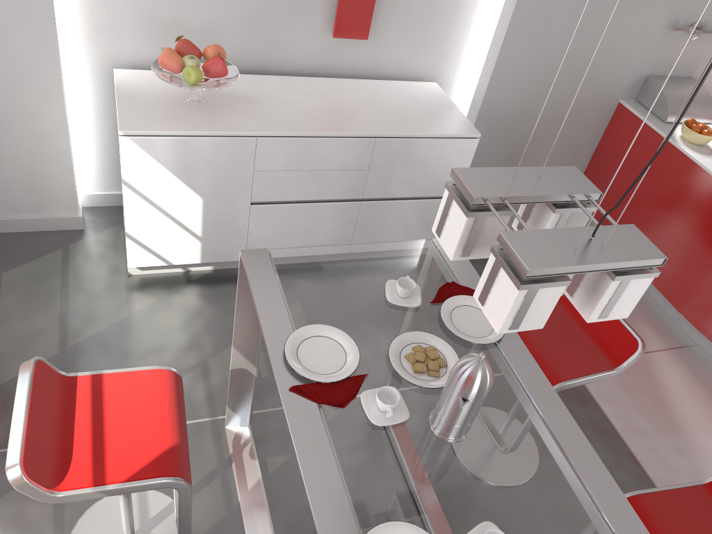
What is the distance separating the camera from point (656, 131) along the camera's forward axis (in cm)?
381

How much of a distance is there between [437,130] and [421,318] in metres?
1.56

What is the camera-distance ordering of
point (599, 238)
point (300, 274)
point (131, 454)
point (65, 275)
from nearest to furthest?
point (599, 238) < point (131, 454) < point (300, 274) < point (65, 275)

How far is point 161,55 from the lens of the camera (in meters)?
2.77

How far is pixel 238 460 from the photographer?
2.53 m

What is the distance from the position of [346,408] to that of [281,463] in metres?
1.10

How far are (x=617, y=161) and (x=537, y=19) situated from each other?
1.19 meters

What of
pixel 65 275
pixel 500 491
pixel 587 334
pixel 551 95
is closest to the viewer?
pixel 500 491

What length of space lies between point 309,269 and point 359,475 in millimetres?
742

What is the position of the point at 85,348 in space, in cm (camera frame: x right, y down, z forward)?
(-124, 38, 283)

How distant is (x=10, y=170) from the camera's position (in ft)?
10.2

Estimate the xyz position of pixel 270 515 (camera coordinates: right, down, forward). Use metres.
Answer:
(-0.32, 0.95, 2.35)

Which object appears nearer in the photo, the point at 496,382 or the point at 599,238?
the point at 599,238

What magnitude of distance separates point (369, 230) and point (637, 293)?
2.40 m

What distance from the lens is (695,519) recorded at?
6.15 ft

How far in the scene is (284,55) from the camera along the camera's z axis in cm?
336

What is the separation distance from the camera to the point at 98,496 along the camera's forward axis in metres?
1.62

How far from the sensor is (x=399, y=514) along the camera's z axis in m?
1.43

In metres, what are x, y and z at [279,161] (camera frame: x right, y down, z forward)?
(-0.37, -0.51, 2.99)

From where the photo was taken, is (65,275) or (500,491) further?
(65,275)

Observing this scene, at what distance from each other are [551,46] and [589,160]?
3.45ft

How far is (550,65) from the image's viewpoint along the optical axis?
3698 millimetres

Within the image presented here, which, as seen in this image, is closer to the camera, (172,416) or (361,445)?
(361,445)
